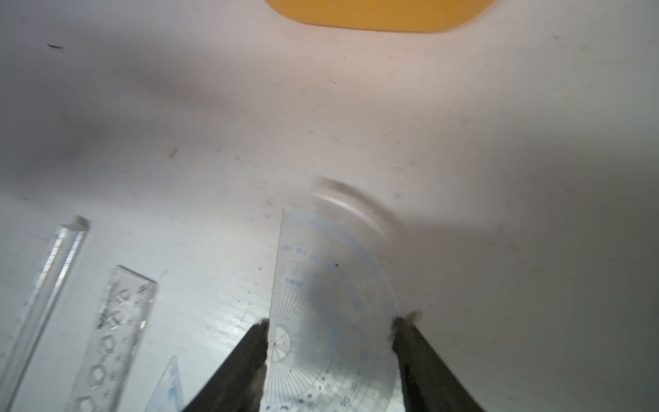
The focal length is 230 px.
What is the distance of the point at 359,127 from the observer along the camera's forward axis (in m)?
0.13

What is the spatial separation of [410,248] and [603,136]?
0.356 ft

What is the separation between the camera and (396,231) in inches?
4.80

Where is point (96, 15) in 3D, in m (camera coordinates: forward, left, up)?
(0.160, 0.161, 0.122)

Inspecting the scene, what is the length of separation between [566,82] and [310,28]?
0.14 metres

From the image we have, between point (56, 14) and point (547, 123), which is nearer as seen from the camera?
point (547, 123)

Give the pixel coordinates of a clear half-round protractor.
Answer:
[328, 285]

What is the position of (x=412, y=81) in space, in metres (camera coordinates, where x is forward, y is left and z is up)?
(0.128, -0.046, 0.063)

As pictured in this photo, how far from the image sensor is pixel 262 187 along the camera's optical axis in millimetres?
132

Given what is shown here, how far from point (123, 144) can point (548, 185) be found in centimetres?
24.4

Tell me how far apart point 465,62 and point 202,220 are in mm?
169

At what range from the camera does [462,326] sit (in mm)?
115

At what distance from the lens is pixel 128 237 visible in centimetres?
13.9

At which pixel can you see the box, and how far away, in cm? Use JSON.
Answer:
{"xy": [378, 14], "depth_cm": 11.9}

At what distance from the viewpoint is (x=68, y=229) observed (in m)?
0.14

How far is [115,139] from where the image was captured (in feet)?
0.48

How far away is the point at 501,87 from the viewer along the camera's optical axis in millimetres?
123

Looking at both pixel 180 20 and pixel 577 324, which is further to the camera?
pixel 180 20
